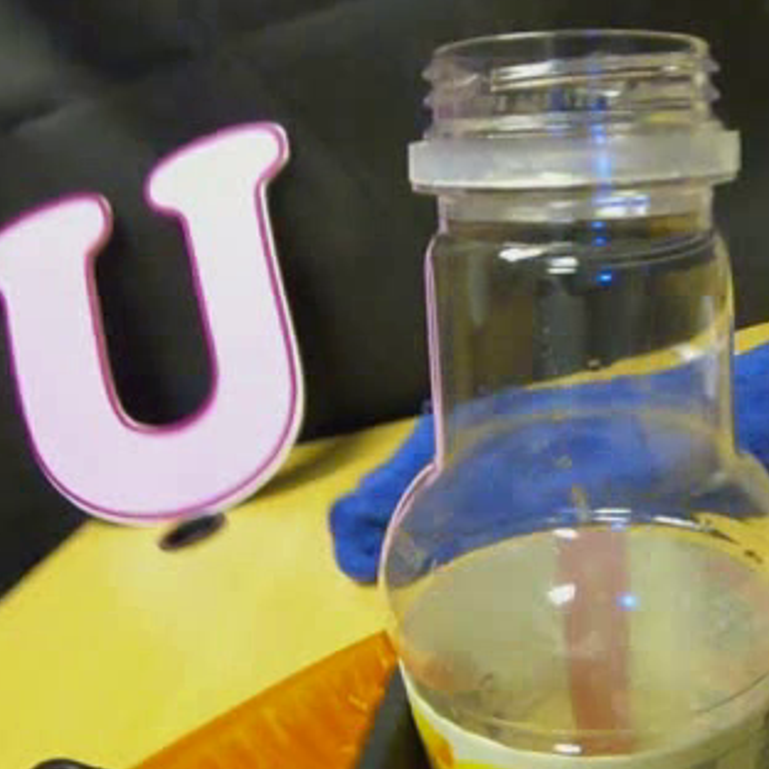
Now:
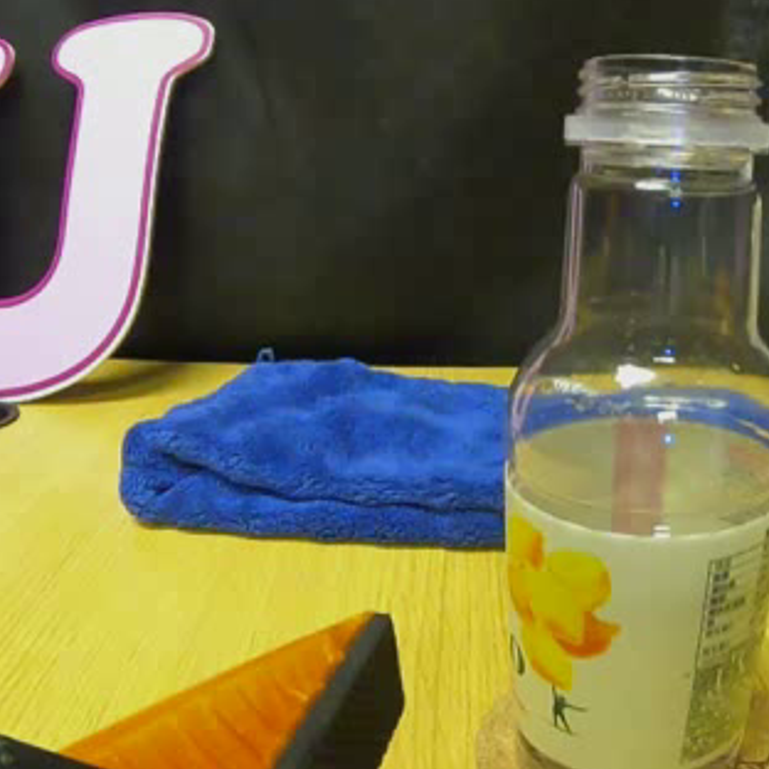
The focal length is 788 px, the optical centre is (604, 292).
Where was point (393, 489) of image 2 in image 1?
hidden
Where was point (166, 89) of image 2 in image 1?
[261, 197]
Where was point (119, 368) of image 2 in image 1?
[305, 453]
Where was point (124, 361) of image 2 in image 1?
[308, 445]
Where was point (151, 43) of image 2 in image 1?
[232, 159]
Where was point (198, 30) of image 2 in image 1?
[270, 135]
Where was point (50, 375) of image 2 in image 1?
[244, 477]
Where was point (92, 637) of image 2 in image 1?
hidden
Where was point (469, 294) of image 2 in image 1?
hidden
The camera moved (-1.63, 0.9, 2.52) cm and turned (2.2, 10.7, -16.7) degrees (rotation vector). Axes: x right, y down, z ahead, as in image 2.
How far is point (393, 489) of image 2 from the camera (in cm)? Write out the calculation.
Match in image 1: hidden, so can't triangulate
Depth by eye ≈ 29.5 cm
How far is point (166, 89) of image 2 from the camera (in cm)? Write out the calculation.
Match in image 1: (261, 197)
Lens distortion: too large to triangulate
Depth by eye ≈ 43.7 cm
